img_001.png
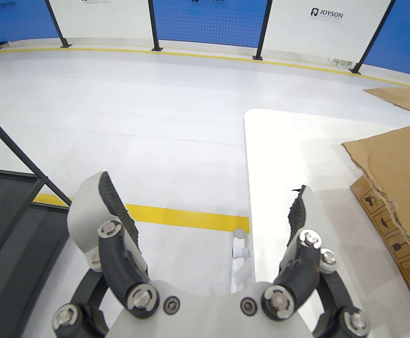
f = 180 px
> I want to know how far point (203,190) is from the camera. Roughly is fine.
Roughly 1.1 m from the viewpoint.
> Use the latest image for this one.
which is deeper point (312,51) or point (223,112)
Point (312,51) is further away.
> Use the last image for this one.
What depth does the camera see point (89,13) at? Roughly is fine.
Roughly 2.3 m from the viewpoint.
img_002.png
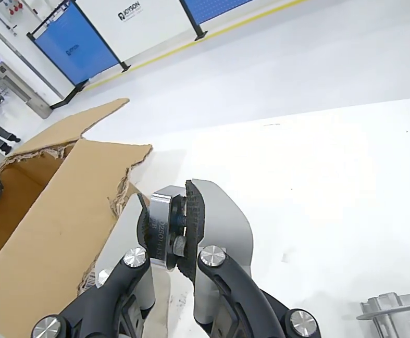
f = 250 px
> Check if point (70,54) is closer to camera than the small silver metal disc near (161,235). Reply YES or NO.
NO.
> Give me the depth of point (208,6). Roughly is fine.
Point (208,6) sits about 2.8 m away.
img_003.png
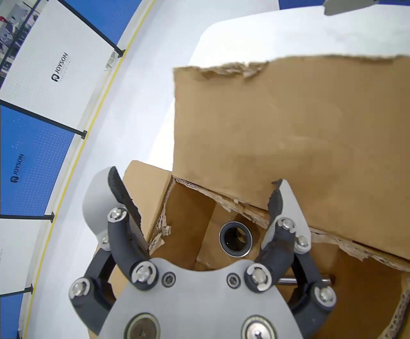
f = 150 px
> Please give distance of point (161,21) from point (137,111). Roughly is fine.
Around 1.4 m.
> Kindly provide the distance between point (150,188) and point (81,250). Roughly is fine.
They're about 2.1 m apart.
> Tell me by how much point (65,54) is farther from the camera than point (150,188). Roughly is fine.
Roughly 1.6 m.
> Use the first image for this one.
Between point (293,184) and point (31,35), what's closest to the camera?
Point (293,184) is closest.
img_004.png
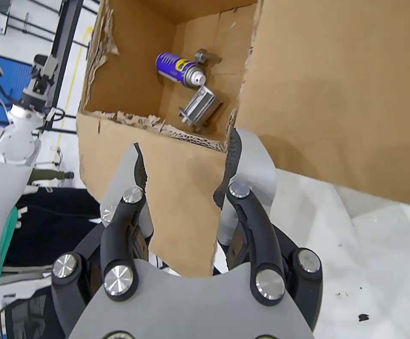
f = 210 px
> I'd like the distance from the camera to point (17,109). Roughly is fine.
Looks like 0.5 m.
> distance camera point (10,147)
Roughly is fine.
Approximately 0.5 m.
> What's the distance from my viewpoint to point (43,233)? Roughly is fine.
0.8 m from the camera.
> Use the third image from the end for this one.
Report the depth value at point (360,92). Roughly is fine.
That's 1.3 m.
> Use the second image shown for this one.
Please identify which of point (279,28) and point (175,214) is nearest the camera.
Point (175,214), I think.
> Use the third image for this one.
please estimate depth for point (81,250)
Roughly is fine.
1.7 m.
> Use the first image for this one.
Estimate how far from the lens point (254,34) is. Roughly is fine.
2.3 m or so.
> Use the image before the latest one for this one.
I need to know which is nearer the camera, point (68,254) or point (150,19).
Point (68,254) is in front.
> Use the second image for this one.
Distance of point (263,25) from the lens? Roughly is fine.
That's 2.4 m.
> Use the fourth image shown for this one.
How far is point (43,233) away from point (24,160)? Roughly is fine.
Approximately 0.4 m.
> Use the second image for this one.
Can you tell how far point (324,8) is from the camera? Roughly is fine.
Close to 2.0 m.
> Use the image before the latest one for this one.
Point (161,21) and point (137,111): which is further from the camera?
Point (161,21) is deeper.
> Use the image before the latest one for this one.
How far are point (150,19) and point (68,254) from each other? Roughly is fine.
About 3.4 m, straight-line.
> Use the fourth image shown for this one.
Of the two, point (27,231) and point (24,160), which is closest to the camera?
Point (24,160).
